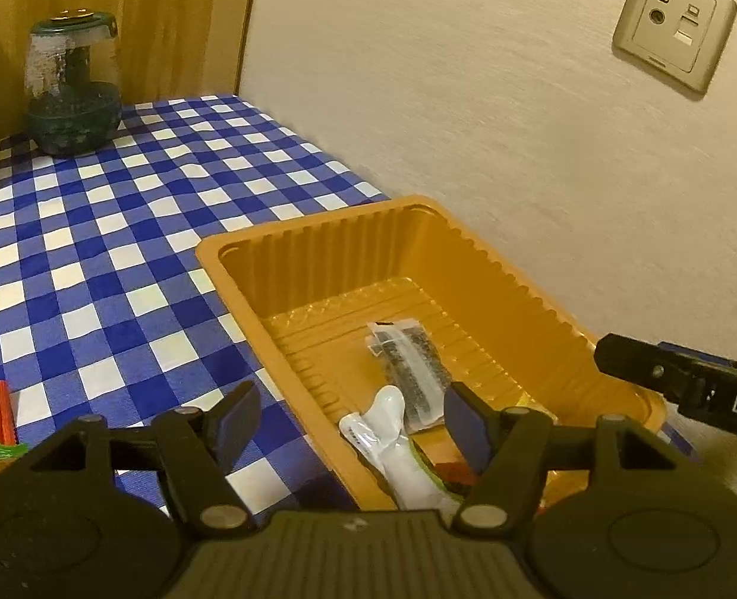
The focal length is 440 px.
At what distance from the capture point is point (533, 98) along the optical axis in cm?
33.5

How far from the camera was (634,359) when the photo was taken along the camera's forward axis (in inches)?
7.13

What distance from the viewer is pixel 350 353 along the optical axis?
31.4cm

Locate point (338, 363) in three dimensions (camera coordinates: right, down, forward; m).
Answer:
(-0.021, 0.044, 0.304)

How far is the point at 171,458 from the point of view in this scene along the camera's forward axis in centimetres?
7.6

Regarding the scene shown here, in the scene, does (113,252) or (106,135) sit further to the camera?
(106,135)

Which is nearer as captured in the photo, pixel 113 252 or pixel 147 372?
pixel 147 372

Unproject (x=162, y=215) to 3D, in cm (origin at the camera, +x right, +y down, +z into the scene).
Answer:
(-19.1, -7.7, 37.6)

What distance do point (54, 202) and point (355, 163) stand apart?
1.124 feet

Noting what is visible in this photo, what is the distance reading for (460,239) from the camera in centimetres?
35.0

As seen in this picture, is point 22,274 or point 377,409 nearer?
point 377,409

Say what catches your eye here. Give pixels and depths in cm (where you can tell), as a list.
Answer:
- white packet (394,441): 23.8 cm
- orange plastic tray (306,239): 30.9 cm
- green glass jar (74,85)
- red wrapper (454,470)

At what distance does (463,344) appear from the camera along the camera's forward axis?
34.7 cm

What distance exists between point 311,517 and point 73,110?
499mm

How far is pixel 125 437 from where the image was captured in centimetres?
8.4

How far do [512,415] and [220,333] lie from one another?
9.46 inches

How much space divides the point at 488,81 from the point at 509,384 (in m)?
0.264

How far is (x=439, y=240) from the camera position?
364 mm
